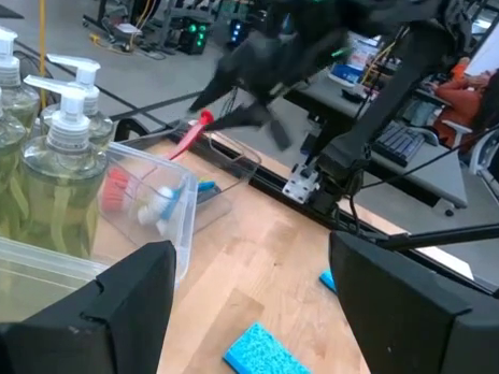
For a straight-on approach to the light-blue sponge at pixel 258,354, shift the end effector 4 cm to the right and 26 cm down.
The straight-line distance between the gripper tips and the red brush at pixel 122,184 is 35 cm.
To be level with the light-blue sponge at pixel 258,354, the gripper must still advance 20 cm.
